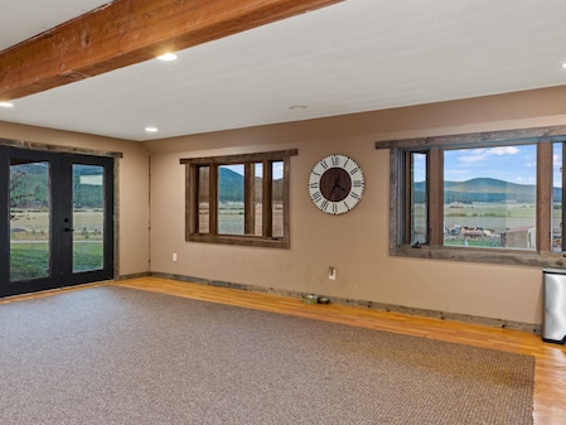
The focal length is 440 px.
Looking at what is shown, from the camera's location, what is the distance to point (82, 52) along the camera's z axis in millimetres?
2509

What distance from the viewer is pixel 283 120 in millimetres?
5660

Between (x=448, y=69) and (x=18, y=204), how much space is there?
5.55 meters

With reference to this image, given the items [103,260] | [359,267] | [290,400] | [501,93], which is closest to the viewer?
[290,400]

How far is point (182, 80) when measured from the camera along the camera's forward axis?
376 centimetres

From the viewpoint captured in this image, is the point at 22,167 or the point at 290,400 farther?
the point at 22,167

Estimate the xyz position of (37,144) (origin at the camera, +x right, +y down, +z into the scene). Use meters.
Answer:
(-3.48, -0.96, 5.88)

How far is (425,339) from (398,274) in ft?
3.96

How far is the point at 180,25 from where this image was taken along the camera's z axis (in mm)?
2060

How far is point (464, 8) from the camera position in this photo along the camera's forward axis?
98.1 inches

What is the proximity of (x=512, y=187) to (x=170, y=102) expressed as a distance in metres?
4.22

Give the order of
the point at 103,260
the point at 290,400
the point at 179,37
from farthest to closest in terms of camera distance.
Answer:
the point at 103,260 > the point at 290,400 > the point at 179,37

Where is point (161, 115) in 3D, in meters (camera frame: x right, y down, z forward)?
(-1.50, -1.20, 5.24)

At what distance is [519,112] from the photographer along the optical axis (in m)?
4.60

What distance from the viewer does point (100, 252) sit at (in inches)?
272

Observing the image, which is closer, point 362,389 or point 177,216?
point 362,389

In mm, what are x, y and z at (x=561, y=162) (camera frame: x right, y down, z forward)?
(3043, -563, 5058)

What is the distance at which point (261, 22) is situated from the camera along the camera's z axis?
196 centimetres

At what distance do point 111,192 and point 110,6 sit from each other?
16.7ft

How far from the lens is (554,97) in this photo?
434 centimetres

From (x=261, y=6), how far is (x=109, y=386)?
2597 millimetres

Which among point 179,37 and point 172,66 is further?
point 172,66

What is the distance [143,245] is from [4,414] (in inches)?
203
